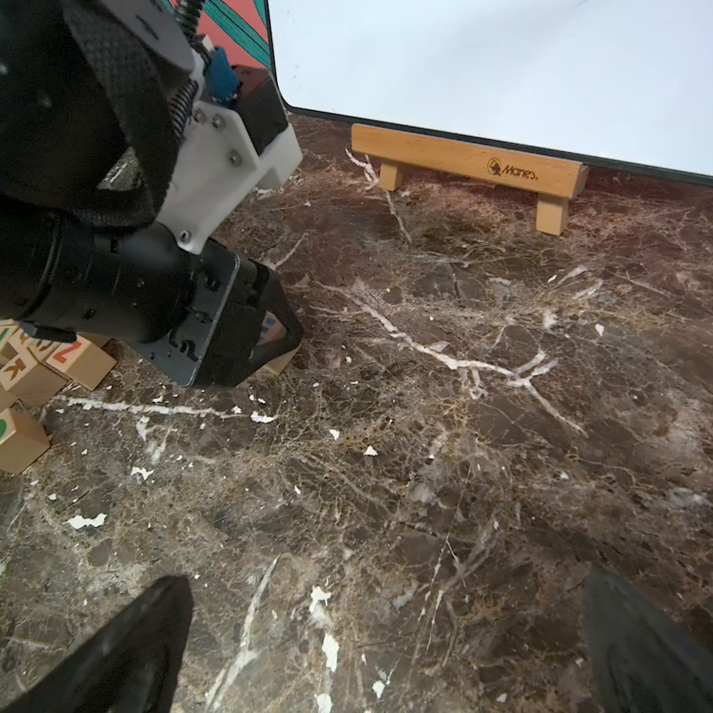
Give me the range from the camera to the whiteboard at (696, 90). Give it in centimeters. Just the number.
22.3

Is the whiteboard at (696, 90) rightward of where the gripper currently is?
yes

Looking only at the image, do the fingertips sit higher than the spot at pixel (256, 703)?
yes

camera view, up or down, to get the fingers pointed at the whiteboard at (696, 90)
up

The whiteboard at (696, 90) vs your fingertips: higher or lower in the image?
higher

